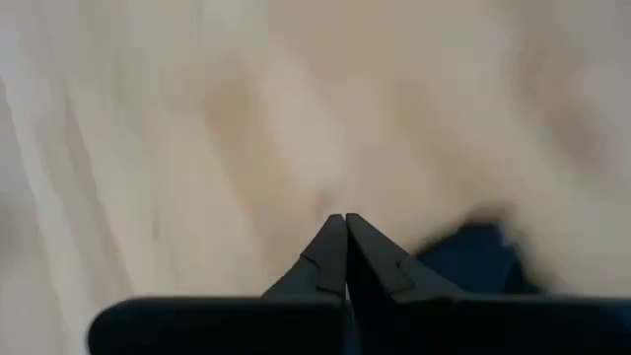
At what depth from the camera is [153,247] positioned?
0.760 feet

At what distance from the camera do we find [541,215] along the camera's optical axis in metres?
0.24

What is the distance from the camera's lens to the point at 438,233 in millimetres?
233

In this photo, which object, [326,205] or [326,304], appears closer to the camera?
[326,304]

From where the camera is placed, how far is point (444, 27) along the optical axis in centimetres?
28.6

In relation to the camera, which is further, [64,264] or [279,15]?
[279,15]

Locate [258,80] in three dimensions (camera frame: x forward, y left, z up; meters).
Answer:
(0.272, 0.050, 0.084)

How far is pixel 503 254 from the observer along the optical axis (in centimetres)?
22.5

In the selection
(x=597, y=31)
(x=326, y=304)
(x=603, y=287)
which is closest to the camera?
(x=326, y=304)

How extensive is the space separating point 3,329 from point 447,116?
35.6 centimetres

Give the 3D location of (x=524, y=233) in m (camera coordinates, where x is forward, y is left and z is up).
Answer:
(0.233, -0.152, -0.040)

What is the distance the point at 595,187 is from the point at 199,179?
1.002 ft

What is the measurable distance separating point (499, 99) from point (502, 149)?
45 mm

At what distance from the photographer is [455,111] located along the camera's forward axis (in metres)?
0.26

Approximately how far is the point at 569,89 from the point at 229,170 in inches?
11.42

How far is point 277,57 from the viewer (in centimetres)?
27.9

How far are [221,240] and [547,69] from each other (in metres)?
0.30

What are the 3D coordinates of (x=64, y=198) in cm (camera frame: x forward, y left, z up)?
(24.1, 19.3, -1.5)

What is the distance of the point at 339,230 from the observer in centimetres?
8.7

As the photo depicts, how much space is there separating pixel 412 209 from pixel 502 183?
7.4cm

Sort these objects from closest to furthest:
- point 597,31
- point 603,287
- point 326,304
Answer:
point 326,304 → point 603,287 → point 597,31

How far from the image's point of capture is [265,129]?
259mm
